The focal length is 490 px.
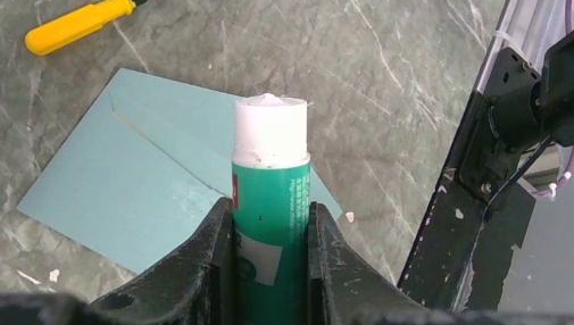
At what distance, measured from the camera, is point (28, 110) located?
0.355m

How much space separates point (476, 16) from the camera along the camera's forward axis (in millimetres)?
587

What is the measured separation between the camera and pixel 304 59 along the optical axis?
0.465 metres

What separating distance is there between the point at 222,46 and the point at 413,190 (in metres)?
0.231

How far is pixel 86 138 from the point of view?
0.366m

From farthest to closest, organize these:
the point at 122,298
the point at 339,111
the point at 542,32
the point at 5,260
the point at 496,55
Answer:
the point at 542,32 > the point at 496,55 > the point at 339,111 > the point at 5,260 > the point at 122,298

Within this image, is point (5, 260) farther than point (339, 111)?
No

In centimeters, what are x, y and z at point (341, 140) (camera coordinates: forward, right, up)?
(46.4, 5.2, 2.1)

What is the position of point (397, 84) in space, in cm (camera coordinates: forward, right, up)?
(50.9, 11.5, 8.1)

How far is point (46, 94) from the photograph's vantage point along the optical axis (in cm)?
36.2

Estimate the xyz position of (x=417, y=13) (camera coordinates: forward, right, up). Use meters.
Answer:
(0.545, 0.147, 0.168)

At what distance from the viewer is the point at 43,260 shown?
0.339 m

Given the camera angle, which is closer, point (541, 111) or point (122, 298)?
point (122, 298)

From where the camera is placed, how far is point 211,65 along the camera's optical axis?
0.424 metres

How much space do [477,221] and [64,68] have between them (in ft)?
1.367

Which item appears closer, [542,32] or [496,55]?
[496,55]

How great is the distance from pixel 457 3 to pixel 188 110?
366mm

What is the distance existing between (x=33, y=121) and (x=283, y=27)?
9.10 inches

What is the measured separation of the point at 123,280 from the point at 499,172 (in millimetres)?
396

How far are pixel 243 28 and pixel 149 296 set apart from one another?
0.393 m

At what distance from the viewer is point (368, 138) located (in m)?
0.478

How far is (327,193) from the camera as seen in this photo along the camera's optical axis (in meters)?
0.441

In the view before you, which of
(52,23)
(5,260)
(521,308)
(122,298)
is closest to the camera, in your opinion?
(122,298)
